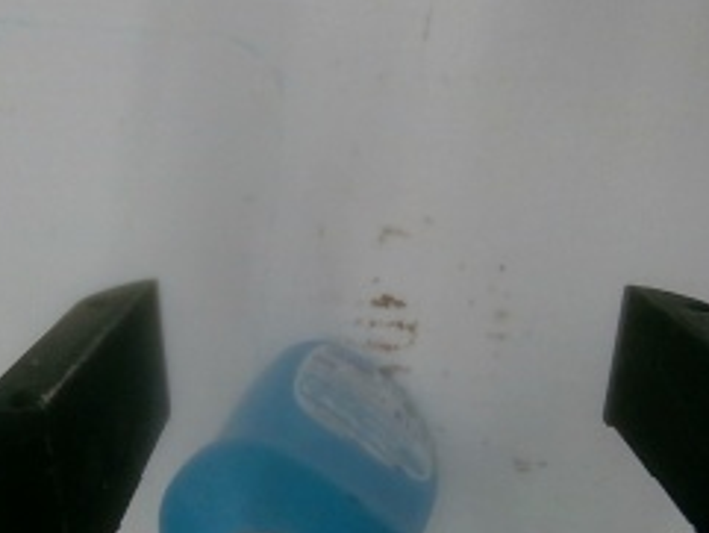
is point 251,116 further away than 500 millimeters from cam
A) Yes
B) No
B
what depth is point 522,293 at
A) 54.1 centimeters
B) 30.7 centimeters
B
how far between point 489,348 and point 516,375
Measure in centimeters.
1.8 centimeters
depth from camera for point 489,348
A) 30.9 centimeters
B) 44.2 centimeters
A
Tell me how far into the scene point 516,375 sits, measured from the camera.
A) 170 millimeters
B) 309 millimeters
B
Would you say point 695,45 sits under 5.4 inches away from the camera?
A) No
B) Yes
A
